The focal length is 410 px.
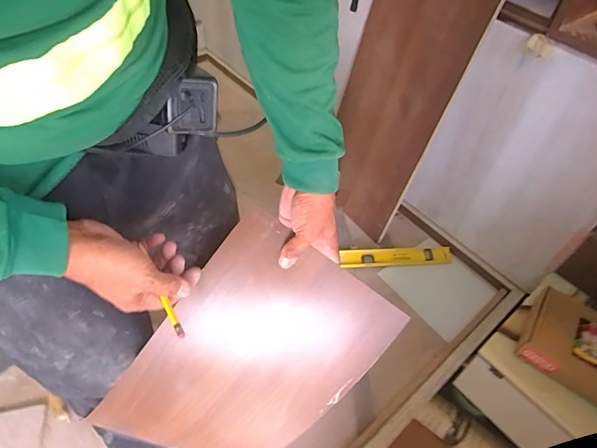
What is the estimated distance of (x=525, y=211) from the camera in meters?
1.097

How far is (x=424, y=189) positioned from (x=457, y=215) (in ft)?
0.474

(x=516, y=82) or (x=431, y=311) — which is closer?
(x=516, y=82)

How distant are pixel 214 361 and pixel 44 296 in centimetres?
22.5

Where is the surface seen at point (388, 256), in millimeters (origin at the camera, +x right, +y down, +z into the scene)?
(298, 108, 1320)

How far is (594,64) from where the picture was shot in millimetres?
818

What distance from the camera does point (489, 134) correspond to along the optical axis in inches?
43.06

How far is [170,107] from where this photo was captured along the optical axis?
14.87 inches

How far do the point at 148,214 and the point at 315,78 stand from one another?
28.6 cm

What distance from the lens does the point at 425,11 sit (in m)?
1.022

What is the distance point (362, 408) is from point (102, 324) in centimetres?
75.0

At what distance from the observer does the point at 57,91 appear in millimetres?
276

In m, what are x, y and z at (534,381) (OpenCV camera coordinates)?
(0.545, 0.363, 0.910)

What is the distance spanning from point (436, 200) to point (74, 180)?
1.146 metres

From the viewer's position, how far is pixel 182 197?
1.985 ft

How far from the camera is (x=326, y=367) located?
0.565 metres

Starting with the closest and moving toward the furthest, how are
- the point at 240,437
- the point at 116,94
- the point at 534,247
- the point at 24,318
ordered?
the point at 116,94 → the point at 24,318 → the point at 240,437 → the point at 534,247

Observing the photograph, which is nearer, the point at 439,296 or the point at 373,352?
the point at 373,352

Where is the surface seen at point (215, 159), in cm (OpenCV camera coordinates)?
(-13.0, -10.3, 65.4)

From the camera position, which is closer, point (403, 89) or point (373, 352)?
point (373, 352)

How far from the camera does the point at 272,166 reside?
1.713 meters

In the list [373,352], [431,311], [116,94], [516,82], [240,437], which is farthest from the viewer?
[431,311]

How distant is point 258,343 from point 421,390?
686 millimetres
